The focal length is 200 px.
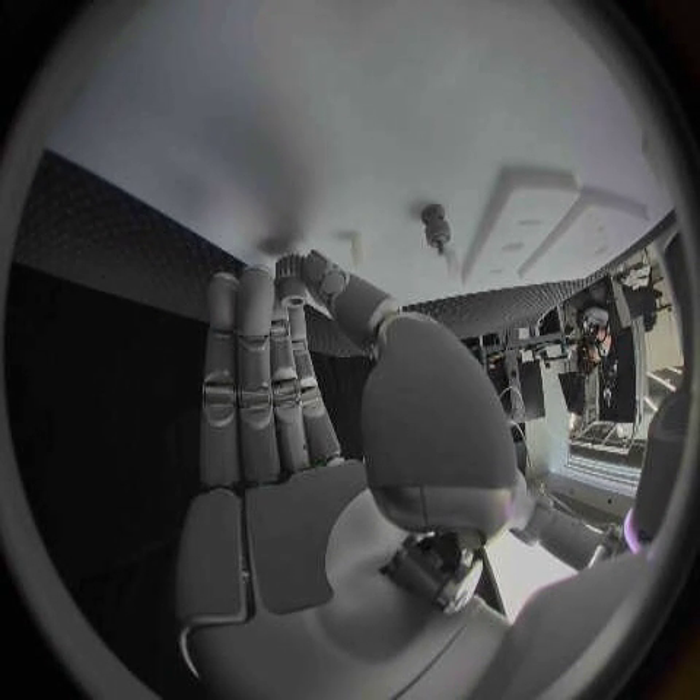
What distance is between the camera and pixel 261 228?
10.0cm

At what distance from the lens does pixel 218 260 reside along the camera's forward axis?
0.121 m

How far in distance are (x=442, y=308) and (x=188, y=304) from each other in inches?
13.21

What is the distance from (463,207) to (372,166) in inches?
2.32

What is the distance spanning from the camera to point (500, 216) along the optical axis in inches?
3.26

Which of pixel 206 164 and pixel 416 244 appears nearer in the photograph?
pixel 206 164

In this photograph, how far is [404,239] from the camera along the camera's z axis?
0.121 meters

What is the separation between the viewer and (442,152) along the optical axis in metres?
0.062

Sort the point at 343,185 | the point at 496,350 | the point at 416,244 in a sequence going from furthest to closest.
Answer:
the point at 496,350
the point at 416,244
the point at 343,185

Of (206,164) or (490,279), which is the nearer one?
(206,164)

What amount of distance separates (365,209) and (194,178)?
0.085 metres

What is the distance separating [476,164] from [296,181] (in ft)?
0.272

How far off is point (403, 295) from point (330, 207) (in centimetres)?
14.2

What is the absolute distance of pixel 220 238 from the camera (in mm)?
99

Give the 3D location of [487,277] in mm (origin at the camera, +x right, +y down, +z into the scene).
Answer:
(151, -61, 171)

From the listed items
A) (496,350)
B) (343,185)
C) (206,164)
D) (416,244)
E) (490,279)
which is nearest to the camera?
(206,164)

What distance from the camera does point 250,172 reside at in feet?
0.219

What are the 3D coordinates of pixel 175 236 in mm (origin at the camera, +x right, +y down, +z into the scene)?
(-105, -56, 88)

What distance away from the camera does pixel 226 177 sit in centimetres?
6.5

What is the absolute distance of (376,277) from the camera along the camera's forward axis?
0.171m

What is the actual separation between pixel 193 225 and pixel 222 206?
0.023 meters

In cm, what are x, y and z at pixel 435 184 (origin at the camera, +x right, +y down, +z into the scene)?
(4.5, -6.5, 7.8)

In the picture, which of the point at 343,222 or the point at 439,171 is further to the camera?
the point at 343,222
